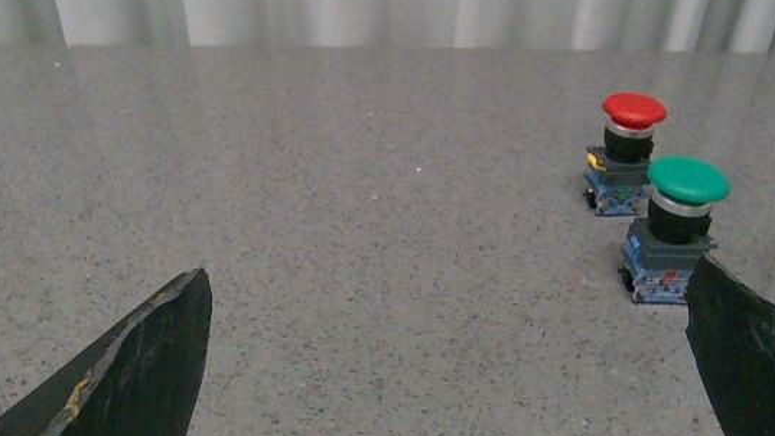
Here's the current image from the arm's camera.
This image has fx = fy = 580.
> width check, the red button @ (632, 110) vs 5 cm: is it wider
no
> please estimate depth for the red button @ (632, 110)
Its depth is about 35.1 cm.
